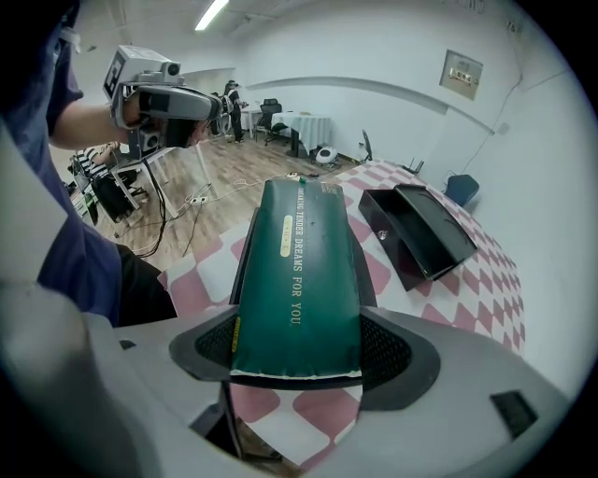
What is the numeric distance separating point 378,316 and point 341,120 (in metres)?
3.075

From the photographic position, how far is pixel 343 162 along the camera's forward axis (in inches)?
99.15

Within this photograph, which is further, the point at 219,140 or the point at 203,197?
the point at 219,140

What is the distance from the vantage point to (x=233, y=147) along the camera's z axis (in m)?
2.978

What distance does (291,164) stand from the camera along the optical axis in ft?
7.650

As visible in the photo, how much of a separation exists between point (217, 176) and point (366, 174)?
2.344 m

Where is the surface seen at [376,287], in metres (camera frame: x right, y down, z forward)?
(0.142, 0.090, 0.230)

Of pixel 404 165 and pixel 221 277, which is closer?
pixel 221 277

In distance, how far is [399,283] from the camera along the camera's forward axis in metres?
0.234

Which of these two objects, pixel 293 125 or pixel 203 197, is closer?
pixel 203 197

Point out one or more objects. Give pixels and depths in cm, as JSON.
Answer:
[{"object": "packet", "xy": [294, 234], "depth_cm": 9.1}]

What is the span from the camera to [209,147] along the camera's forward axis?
121.56 inches

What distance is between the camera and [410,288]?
8.38 inches

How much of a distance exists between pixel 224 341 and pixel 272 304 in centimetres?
3.8

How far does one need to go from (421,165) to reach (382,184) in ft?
6.795

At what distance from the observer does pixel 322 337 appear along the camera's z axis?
0.064 metres

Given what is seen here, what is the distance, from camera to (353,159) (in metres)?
2.402

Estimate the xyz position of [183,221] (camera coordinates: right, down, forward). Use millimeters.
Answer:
(-1370, -193, 1405)
